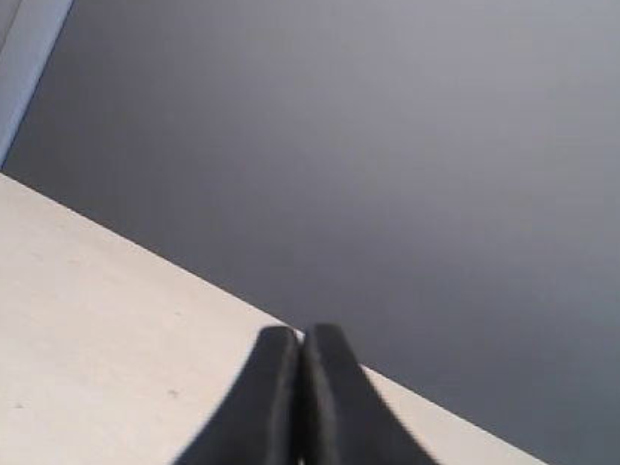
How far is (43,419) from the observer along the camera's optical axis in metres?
0.445

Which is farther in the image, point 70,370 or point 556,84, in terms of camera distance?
point 556,84

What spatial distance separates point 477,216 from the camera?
870mm

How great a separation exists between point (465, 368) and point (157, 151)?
1.527ft

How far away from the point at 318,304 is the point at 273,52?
0.315 meters

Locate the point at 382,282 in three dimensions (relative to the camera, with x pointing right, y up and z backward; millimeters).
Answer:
(88, -61, -905)

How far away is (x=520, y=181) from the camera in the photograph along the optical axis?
853 mm

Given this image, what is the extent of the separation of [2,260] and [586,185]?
62.5cm

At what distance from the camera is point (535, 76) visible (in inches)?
32.31

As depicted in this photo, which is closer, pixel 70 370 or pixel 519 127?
pixel 70 370

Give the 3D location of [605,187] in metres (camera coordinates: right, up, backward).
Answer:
(0.337, 0.053, -0.848)

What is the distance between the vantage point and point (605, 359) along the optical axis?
0.908 meters

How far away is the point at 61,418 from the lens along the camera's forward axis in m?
0.453

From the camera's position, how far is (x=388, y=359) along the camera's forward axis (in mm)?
933

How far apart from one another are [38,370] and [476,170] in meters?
0.550

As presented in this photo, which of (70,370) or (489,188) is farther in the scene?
(489,188)

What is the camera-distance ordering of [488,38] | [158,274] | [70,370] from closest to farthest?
1. [70,370]
2. [158,274]
3. [488,38]

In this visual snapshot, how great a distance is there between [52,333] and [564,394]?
0.646 meters

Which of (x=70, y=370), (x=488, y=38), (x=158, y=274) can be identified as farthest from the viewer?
(x=488, y=38)

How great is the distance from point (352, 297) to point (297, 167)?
17.6 centimetres

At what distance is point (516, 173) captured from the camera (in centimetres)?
85.1

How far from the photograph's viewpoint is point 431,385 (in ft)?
3.070

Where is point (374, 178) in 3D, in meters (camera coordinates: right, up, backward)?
(0.077, 0.065, -0.871)
